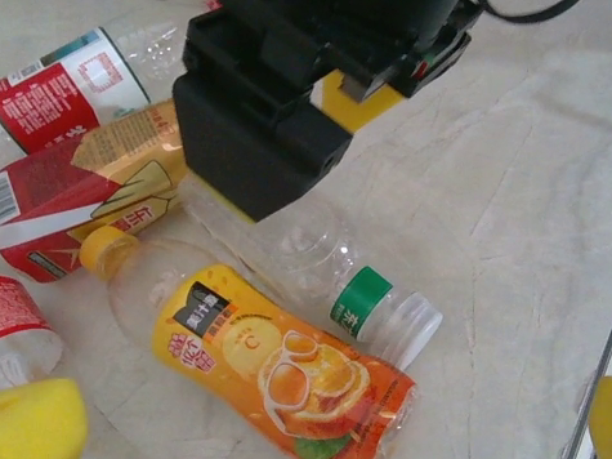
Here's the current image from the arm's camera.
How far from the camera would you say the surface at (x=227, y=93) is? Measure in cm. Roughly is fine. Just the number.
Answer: 17
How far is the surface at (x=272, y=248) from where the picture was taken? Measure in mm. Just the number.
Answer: 329
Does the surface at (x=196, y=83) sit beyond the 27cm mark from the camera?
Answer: No
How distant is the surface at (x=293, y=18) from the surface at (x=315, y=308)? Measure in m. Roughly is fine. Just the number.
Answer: 0.19
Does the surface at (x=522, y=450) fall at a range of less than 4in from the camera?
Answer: No
